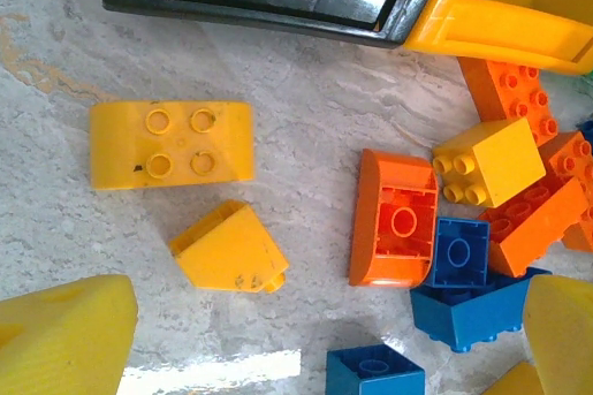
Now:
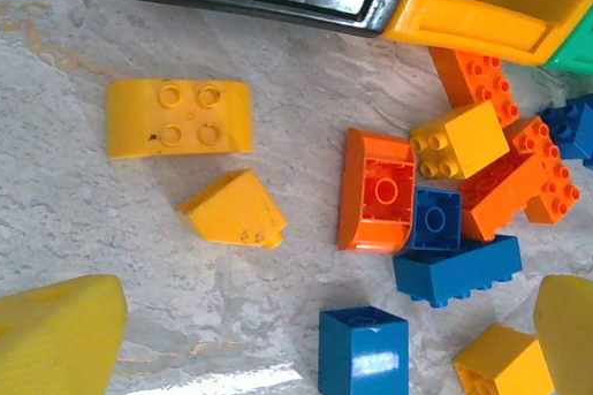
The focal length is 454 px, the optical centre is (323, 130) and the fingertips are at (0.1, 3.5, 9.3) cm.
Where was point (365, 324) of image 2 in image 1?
[376, 373]
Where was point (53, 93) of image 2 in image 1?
[31, 116]
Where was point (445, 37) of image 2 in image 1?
[475, 47]
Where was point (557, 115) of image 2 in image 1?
out of view
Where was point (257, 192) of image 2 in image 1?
[255, 231]
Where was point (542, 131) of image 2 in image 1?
[584, 150]
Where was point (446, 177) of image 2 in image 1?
[472, 204]
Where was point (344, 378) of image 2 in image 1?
out of view
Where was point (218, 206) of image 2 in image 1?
[210, 248]
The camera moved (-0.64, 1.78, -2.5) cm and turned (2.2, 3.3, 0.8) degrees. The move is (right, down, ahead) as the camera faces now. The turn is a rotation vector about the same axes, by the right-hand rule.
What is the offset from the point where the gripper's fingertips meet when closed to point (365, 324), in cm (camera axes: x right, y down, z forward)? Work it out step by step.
Same point in image 1: (376, 373)
Lens distortion: small
With the camera's turn undone = (376, 373) rotated by (-2.2, -3.3, -0.8) degrees = (354, 394)
Parallax in y = 394 - 324 = 70 px
Pixels from centre = 394 - 130 = 264 px
Depth = (focal length * move down - pixels from centre * move ahead) / parallax = (454 * 1.78 - 264 * (-2.5)) / 70 = (808.12 - (-660)) / 70 = 1468.12 / 70 = 21.0 cm
Right of the camera = (x - centre x) * depth / focal length = (365 - 323) * 21.0 / 454 = 1.9 cm
Down from the camera = (y - centre y) * depth / focal length = (324 - 130) * 21.0 / 454 = 9.0 cm
Offset = (right, down, depth) - fingertips = (1.9, 9.0, 21.0) - (0.1, 3.5, 9.3) = (1.8, 5.5, 11.7) cm
Would the fingertips close on that exact spot? no
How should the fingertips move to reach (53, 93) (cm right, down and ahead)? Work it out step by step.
Same point in image 1: (31, 116)
Lens distortion: small
With the camera's turn undone = (31, 116) rotated by (-2.2, -3.3, -0.8) degrees = (-7, 138)
Parallax in x = -7 - 53 = -60 px
Pixels from centre = -7 - 323 = -330 px
Depth = (focal length * move right - pixels from centre * move ahead) / parallax = (454 * (-0.64) - (-330) * (-2.5)) / (-60) = (-290.56 - 825) / (-60) = -1115.56 / (-60) = 18.6 cm
Right of the camera ≈ -11.2 cm
Down from the camera ≈ -1.5 cm
Offset = (right, down, depth) - fingertips = (-11.2, -1.5, 18.6) - (0.1, 3.5, 9.3) = (-11.3, -5.0, 9.3) cm
Would the fingertips close on that exact spot? no
